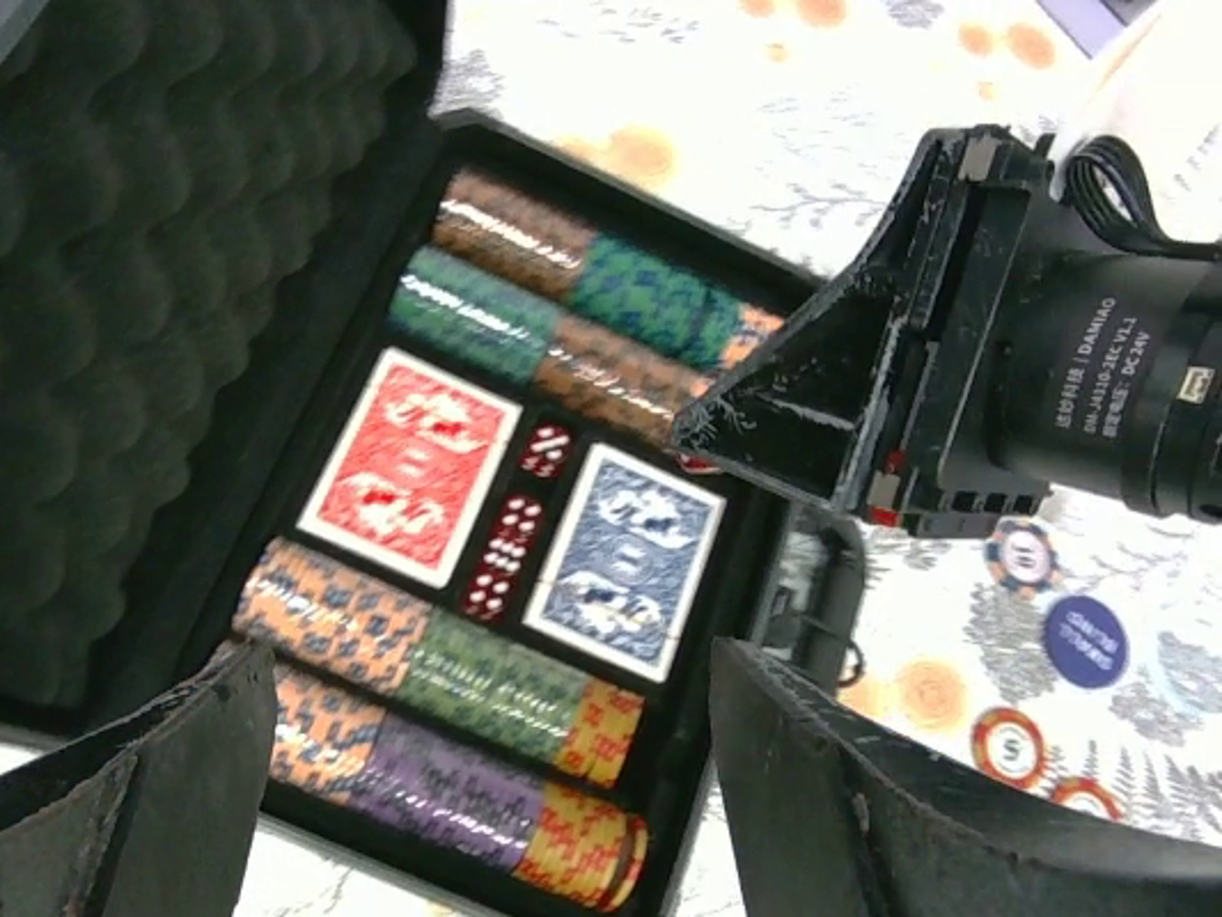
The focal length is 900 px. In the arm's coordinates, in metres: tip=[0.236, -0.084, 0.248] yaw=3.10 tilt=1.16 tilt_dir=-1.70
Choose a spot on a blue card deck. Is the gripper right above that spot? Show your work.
Blue card deck: pixel (638, 528)
Spot straight below the gripper: (391, 752)
Gap right in the picture ≈ 0.107 m
Gap up in the picture ≈ 0.099 m
Picture right, in the arm's axes = (cos(yaw), sin(yaw)) = (cos(3.10), sin(3.10)) = (-0.999, 0.042)
Picture up, in the arm's axes = (-sin(yaw), cos(yaw)) = (-0.042, -0.999)
Move = gap right × picture right + gap up × picture up = 0.107 × (-0.999, 0.042) + 0.099 × (-0.042, -0.999) = (-0.111, -0.094) m
Target = tip + move = (0.236, -0.084) + (-0.111, -0.094) = (0.125, -0.178) m
Length of the move = √((-0.111)² + (-0.094)²) = 0.145 m
Lined up (within 0.02 m)? 0.145 ≥ 0.02, so no
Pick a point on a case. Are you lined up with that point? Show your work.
Case: pixel (47, 413)
Spot straight below the gripper: (391, 752)
Gap right in the picture ≈ -0.099 m
Gap up in the picture ≈ 0.076 m
Picture right, in the arm's axes = (cos(yaw), sin(yaw)) = (cos(3.10), sin(3.10)) = (-0.999, 0.042)
Picture up, in the arm's axes = (-sin(yaw), cos(yaw)) = (-0.042, -0.999)
Move = gap right × picture right + gap up × picture up = -0.099 × (-0.999, 0.042) + 0.076 × (-0.042, -0.999) = (0.096, -0.080) m
Target = tip + move = (0.236, -0.084) + (0.096, -0.080) = (0.332, -0.164) m
Length of the move = √(0.096² + (-0.080)²) = 0.125 m
Lined up (within 0.02 m)? 0.125 ≥ 0.02, so no
